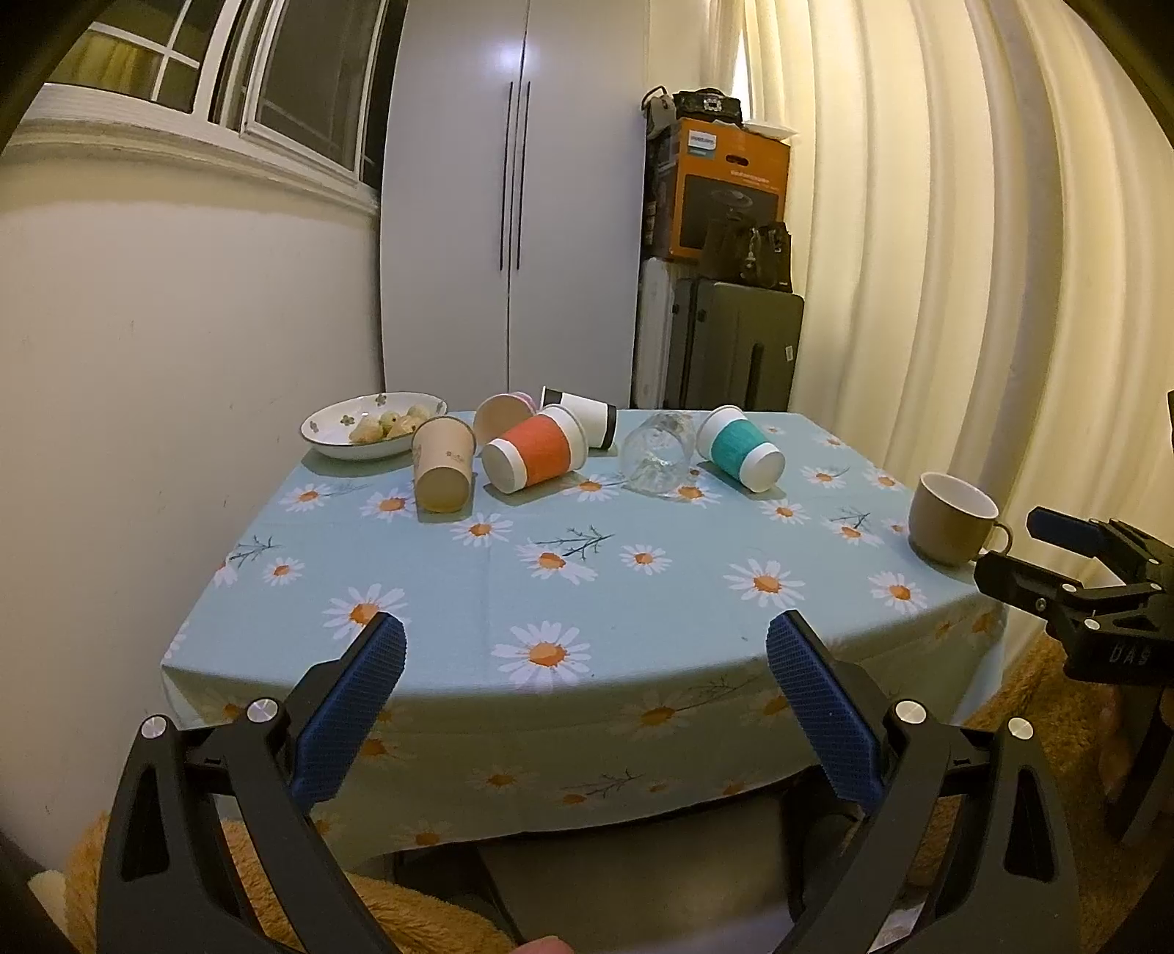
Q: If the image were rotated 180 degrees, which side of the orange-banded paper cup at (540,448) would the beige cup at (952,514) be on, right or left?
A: Left.
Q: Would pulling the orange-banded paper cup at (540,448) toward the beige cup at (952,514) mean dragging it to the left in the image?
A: No.
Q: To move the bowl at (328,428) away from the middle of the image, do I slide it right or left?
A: Left.
